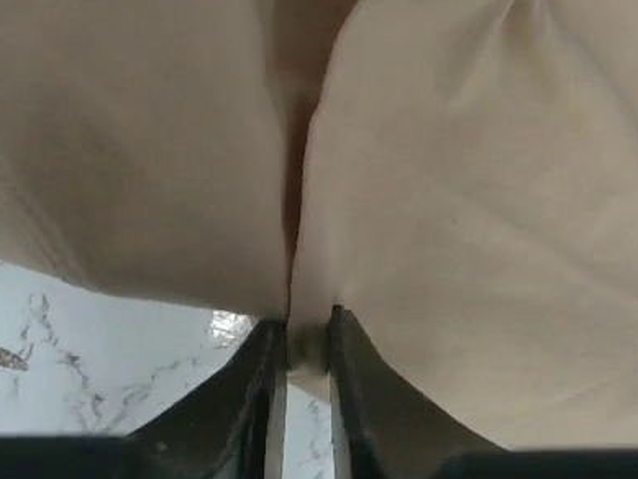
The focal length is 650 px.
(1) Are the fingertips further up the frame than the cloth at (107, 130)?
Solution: No.
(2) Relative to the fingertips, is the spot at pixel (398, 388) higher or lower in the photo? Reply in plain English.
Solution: In the photo, the spot at pixel (398, 388) appears lower than the fingertips.
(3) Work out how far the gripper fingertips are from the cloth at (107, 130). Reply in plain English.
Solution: The distance from the fingertips to the cloth at (107, 130) is 6.1 cm.
